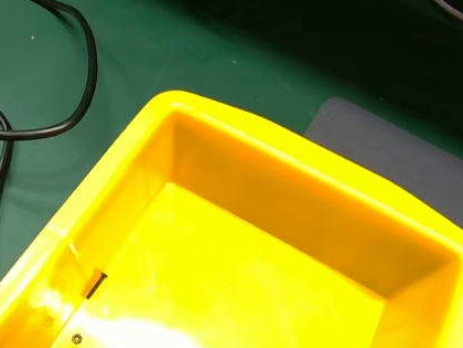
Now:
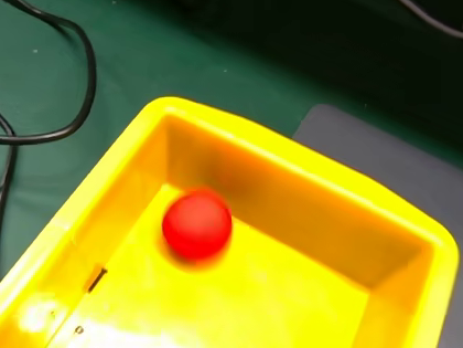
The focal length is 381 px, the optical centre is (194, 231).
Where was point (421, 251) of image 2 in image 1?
[447, 262]
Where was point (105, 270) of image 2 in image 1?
[105, 274]
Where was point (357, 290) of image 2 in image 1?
[372, 298]
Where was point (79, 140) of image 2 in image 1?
[79, 134]
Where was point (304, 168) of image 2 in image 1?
[321, 169]
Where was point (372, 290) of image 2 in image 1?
[388, 299]
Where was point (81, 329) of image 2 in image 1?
[78, 338]
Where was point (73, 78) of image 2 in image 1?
[72, 68]
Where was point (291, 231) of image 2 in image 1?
[303, 235]
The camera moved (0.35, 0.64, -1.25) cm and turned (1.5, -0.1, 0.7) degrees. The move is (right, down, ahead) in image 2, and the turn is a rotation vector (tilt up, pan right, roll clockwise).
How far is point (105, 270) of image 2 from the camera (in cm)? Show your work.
Same point in image 1: (105, 274)
Lens distortion: small
Without the rotation = (105, 274) rotated by (-1.5, 0.1, -0.7) degrees = (106, 285)
Shift in y = 285 − 270 = 15 px
Pixels from centre = 285 − 231 = 54 px
Depth = (focal length × move down − pixels from centre × move ahead) / shift = (381 × 0.64 − 54 × (-1.25)) / 15 = (243.84 − (-67.5)) / 15 = 311.34 / 15 = 20.8 cm
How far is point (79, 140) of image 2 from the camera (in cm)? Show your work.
Same point in image 1: (79, 134)
Lens distortion: small
Without the rotation = (79, 134) rotated by (-1.5, 0.1, -0.7) degrees = (79, 146)
Shift in y = 146 − 140 = 6 px, too small to triangulate
Estimated depth ≈ 23.4 cm
